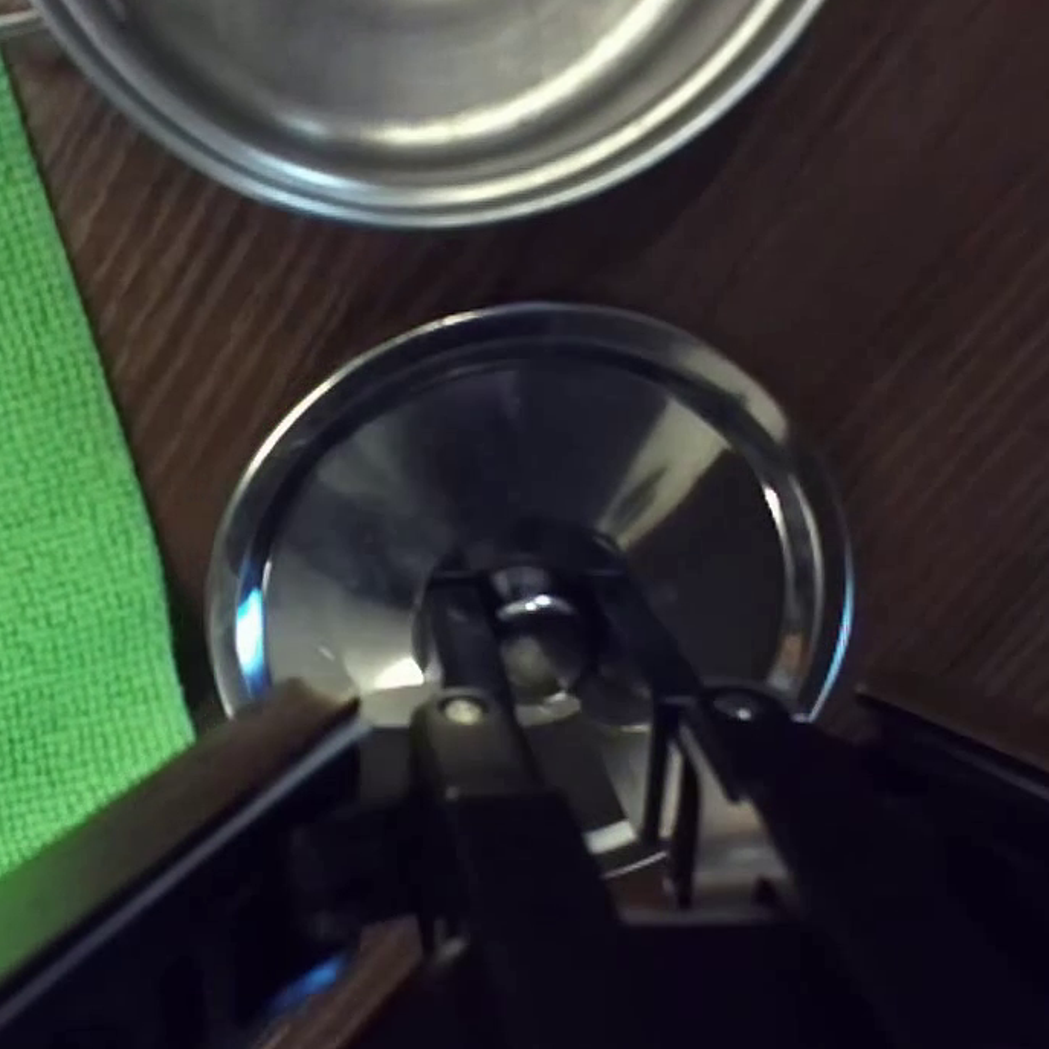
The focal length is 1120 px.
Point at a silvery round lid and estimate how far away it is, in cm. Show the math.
Pixel: (561, 414)
Edge pixels: (225, 520), (836, 505)
Apparent size = √((836 - 225)² + (520 - 505)²) = 611 px
Physical size ≈ 9.3 cm
Depth = focal length × physical size / apparent size = 1120 × 9.3 / 611 = 17.0 cm
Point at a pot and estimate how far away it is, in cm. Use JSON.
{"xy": [384, 109], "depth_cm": 14.8}
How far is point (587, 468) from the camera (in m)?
0.169
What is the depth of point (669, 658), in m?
0.141
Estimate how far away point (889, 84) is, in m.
0.150
